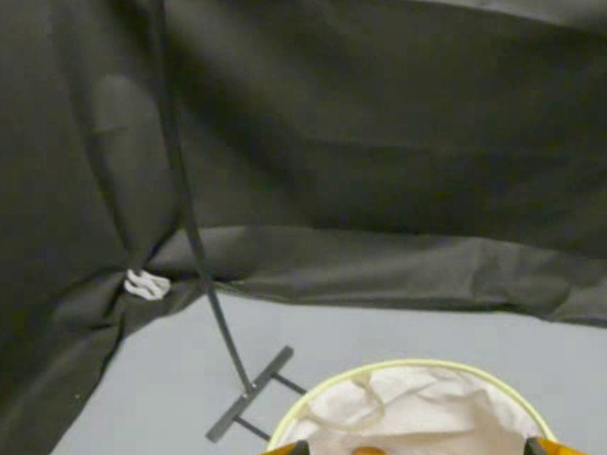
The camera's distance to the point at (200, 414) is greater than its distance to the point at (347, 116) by 9.2 in.
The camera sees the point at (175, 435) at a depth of 37.6 in.
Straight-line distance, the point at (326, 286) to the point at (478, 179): 20.5 in.
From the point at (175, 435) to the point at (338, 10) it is 40.9 in.
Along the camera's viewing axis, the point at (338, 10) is 24.5 in out.
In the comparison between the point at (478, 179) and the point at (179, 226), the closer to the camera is the point at (478, 179).
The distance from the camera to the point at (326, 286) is 45.3 in.
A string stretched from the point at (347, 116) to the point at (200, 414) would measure 32.0 in.
